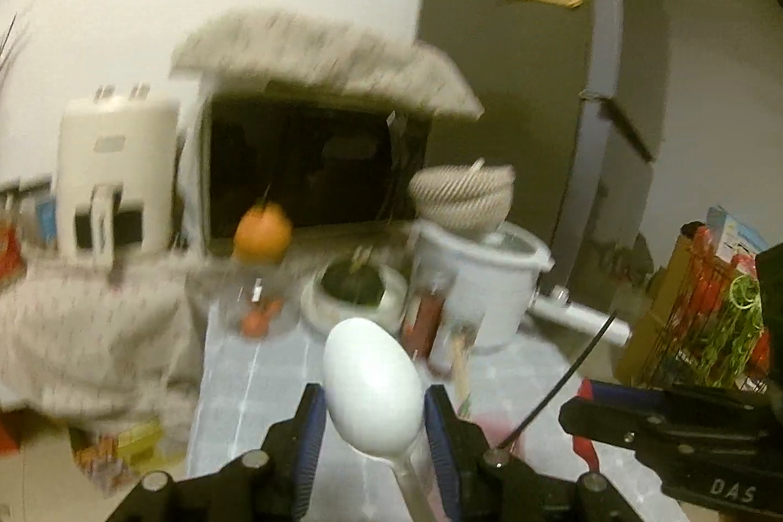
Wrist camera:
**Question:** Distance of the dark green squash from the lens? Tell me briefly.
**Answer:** About 50.4 centimetres from the camera.

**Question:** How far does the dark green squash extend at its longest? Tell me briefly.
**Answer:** Around 9.7 centimetres, longest side.

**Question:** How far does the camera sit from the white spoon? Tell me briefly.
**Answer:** The depth is 10.8 centimetres.

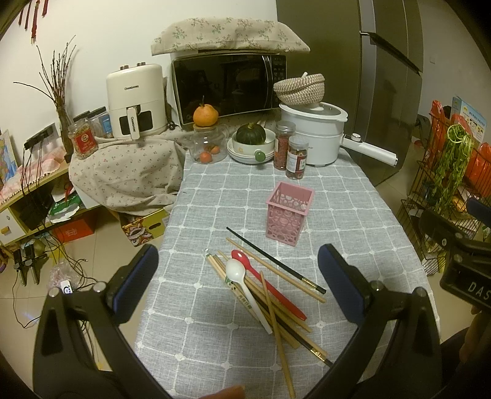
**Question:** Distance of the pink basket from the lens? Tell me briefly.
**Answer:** About 34.4 centimetres from the camera.

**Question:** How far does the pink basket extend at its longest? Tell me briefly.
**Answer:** Around 11.5 centimetres, longest side.

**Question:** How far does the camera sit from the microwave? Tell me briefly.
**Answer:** The depth is 59.3 centimetres.

